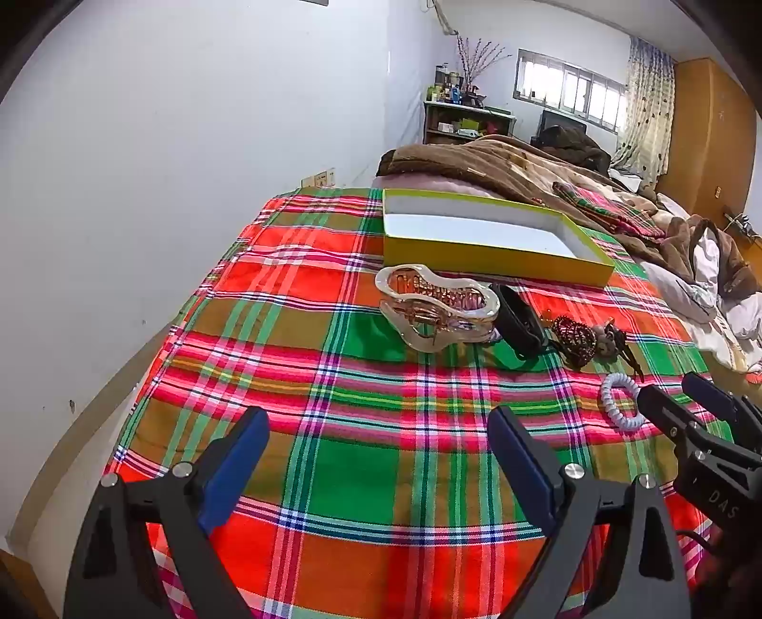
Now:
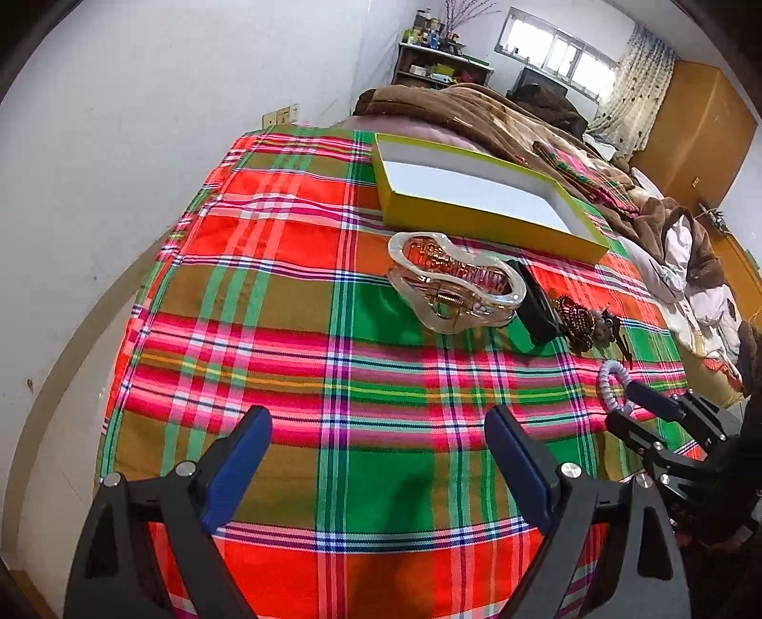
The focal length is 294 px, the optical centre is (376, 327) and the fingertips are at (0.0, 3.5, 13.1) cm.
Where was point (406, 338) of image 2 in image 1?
[390, 356]
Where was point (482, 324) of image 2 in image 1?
[462, 341]
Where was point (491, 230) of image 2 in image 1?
[490, 263]
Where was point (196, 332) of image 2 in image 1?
[218, 346]
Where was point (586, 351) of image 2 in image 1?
[584, 366]
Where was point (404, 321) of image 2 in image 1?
[390, 342]
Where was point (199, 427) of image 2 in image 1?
[206, 413]
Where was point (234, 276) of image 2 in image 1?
[252, 307]
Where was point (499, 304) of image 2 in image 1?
[471, 318]
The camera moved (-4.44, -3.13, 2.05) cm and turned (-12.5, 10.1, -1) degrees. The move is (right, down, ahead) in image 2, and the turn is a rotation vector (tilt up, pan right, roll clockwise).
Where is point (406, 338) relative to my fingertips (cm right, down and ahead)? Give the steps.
In image 1: (390, 356)
Lens distortion: small
Corrected for the turn = (390, 356) rotated by (12.5, -10.1, 1) degrees = (338, 291)
Parallax in x = 338 − 406 = -68 px
Pixels from centre = 338 − 376 = -38 px
Depth = (focal length × move right − pixels from centre × move ahead) / parallax = (294 × (-4.44) − (-38) × 2.05) / (-68) = (-1305.36 − (-77.9)) / (-68) = -1227.46 / (-68) = 18.1 cm
Right of the camera = (x − centre x) × depth / focal length = (406 − 376) × 18.1 / 294 = 1.8 cm
Down from the camera = (y − centre y) × depth / focal length = (338 − 327) × 18.1 / 294 = 0.7 cm
From the fingertips = (right, down, depth) − fingertips = (1.8, 0.7, 18.1) − (0.0, 3.5, 13.1) = (1.8, -2.8, 5.0) cm
Between the fingers? no
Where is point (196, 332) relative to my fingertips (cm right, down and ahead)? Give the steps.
In image 1: (218, 346)
Lens distortion: noticeable, but triangulation still works here
Corrected for the turn = (218, 346) rotated by (12.5, -10.1, 1) degrees = (141, 276)
Parallax in y = 276 − 332 = -56 px
Pixels from centre = 276 − 327 = -51 px
Depth = (focal length × move down − pixels from centre × move ahead) / parallax = (294 × (-3.13) − (-51) × 2.05) / (-56) = (-920.22 − (-104.55)) / (-56) = -815.67 / (-56) = 14.6 cm
Right of the camera ≈ -10.3 cm
Down from the camera ≈ 0.3 cm
From the fingertips = (right, down, depth) − fingertips = (-10.3, 0.3, 14.6) − (0.0, 3.5, 13.1) = (-10.3, -3.2, 1.5) cm
Between the fingers? no
